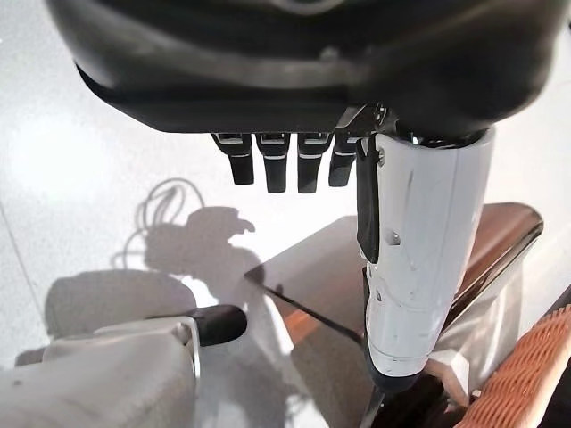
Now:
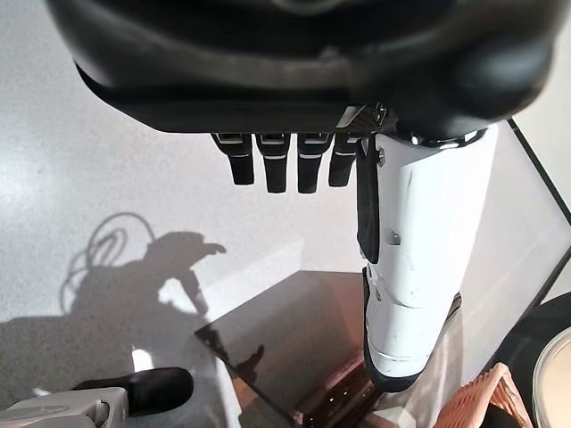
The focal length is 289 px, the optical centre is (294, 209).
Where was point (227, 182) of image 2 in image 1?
hidden
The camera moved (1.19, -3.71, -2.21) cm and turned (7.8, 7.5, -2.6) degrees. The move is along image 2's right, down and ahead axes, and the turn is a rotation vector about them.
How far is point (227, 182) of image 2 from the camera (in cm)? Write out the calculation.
In image 1: hidden, so can't triangulate
Depth by eye ≈ 64.9 cm
